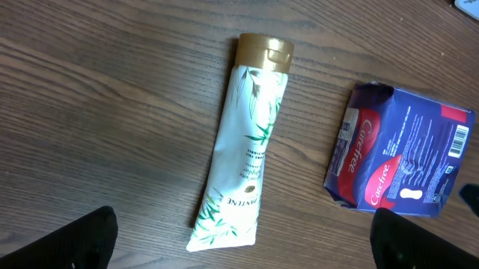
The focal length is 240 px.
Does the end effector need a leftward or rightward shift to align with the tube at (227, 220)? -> Left.
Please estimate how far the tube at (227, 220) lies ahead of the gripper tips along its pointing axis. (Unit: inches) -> Approximately 3.8 in.
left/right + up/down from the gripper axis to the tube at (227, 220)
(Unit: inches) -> 0.5 in left, 3.9 in down.
